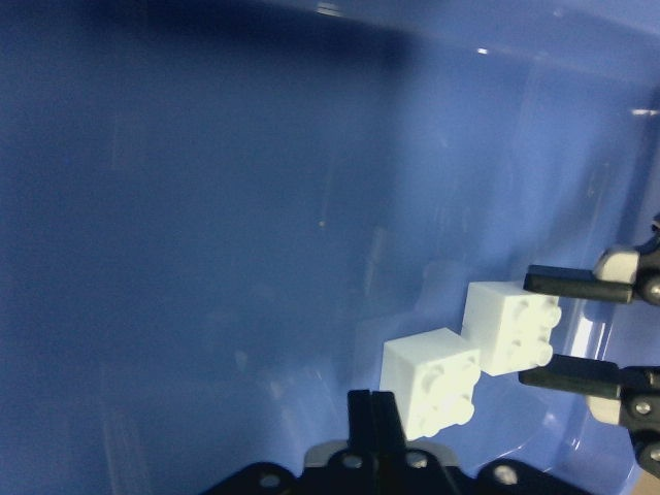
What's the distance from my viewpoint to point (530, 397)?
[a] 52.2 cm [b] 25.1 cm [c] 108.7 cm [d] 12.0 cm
b
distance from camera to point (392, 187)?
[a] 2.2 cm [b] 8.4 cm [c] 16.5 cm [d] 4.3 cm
c
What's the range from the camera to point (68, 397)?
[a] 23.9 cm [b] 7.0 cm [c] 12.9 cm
c
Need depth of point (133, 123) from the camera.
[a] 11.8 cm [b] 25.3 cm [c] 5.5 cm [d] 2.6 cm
a
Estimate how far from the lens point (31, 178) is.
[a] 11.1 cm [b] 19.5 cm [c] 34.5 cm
a
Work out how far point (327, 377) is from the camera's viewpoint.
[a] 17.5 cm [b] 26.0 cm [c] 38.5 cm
a
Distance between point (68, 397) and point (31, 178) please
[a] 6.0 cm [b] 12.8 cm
a
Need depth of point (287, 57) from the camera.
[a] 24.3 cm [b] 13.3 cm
b
